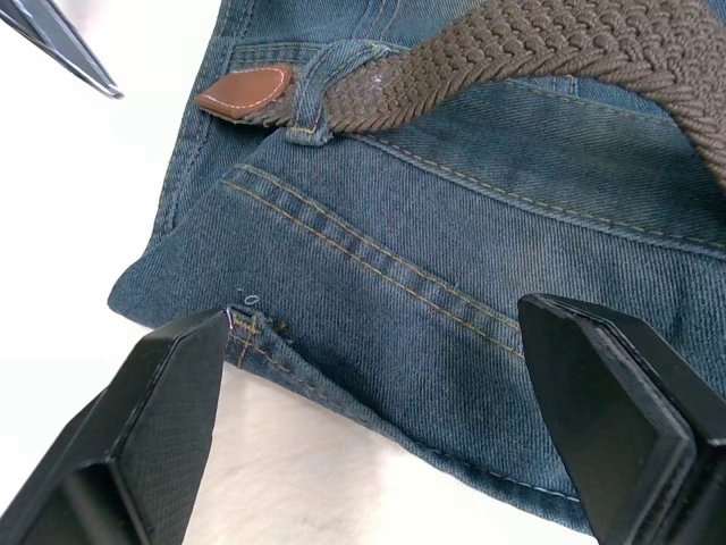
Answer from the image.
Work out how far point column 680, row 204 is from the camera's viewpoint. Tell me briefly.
The camera is 11.1 centimeters from point column 680, row 204.
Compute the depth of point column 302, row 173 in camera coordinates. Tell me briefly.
Somewhere near 12.8 centimeters.
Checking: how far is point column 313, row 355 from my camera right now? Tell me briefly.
Estimated at 11.4 centimeters.
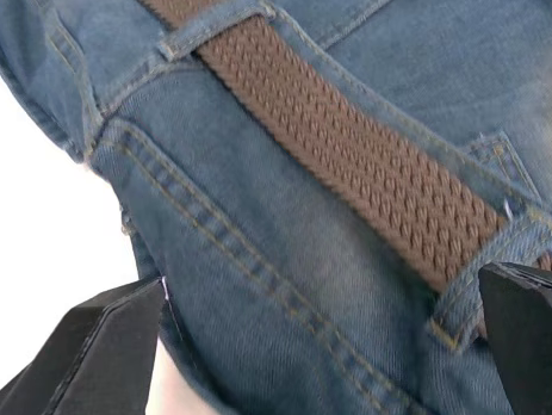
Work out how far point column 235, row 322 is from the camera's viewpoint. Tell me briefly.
The camera is 14.1 centimeters from point column 235, row 322.
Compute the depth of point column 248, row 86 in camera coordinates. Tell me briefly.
Somewhere near 16.6 centimeters.
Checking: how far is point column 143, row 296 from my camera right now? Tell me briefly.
Estimated at 9.0 centimeters.
